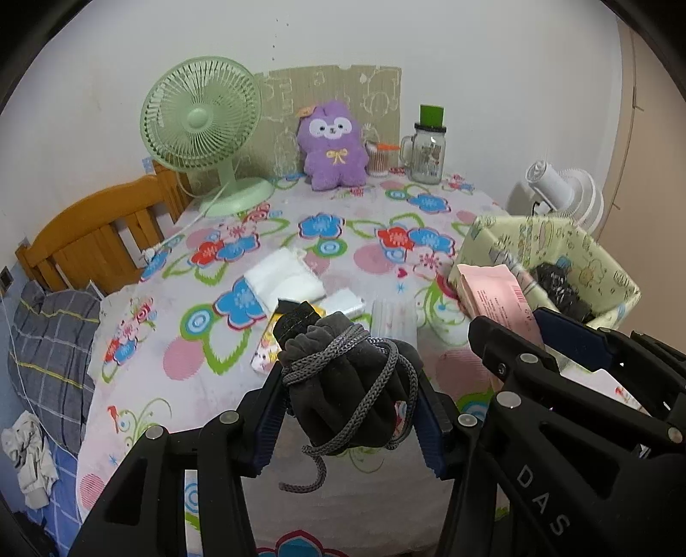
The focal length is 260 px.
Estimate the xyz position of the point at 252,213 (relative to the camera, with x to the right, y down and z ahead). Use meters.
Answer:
(-0.180, -0.165, 0.467)

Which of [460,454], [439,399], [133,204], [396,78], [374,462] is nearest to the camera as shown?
[460,454]

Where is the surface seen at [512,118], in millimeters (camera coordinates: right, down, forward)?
(509, -554, 541)

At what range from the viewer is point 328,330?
100mm

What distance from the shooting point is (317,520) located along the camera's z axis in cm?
14.2

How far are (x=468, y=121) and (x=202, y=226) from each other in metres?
0.727

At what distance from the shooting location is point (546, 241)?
265 millimetres

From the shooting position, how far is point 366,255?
0.354m

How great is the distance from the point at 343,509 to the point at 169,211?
0.725 metres

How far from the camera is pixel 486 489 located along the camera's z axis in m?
0.043

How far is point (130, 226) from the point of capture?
0.552 metres

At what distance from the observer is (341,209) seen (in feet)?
1.489

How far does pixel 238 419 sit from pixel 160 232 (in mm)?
784

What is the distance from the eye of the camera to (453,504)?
0.044 metres

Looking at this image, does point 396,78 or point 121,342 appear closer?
point 121,342

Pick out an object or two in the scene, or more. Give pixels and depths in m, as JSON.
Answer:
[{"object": "dark grey drawstring pouch", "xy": [350, 386], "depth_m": 0.089}]

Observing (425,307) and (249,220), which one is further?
(249,220)

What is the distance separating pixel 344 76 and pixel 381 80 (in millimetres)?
91
